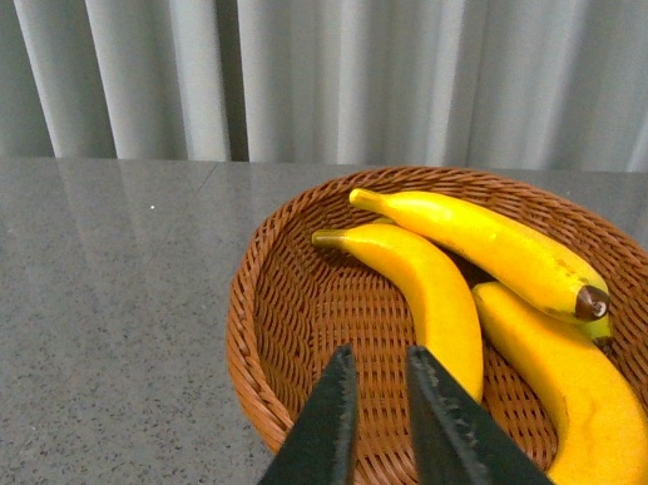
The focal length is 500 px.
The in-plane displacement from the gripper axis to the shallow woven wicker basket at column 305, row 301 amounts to 1 in left and 6 in down.
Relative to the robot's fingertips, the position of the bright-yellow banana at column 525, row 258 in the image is higher.
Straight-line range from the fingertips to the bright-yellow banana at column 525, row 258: 9 in.
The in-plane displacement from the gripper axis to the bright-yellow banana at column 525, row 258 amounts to 4 in right and 3 in down.
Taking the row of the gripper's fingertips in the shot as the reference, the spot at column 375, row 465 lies below it.
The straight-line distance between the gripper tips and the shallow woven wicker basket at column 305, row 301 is 10 in.
